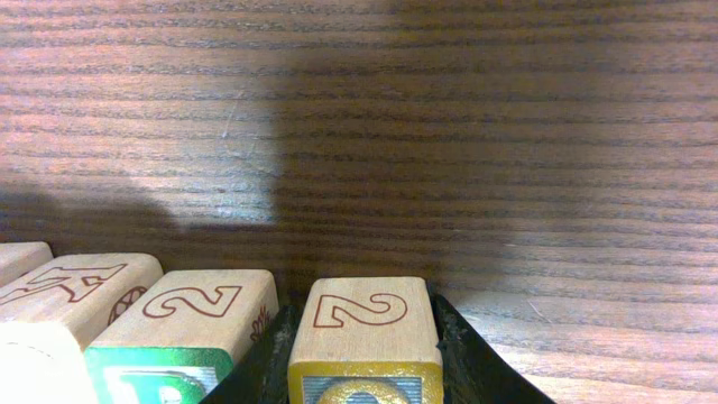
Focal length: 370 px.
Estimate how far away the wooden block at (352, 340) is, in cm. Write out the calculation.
Physical span ≈ 2.9 cm
Edges: (295, 340), (436, 340)
Span in the image = 436 − 295 = 141 px
Depth = focal length × physical span / span in the image = 370 × 2.9 / 141 = 7.6 cm
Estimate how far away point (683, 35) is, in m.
0.074
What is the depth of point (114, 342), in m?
0.074
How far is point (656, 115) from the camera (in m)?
0.078
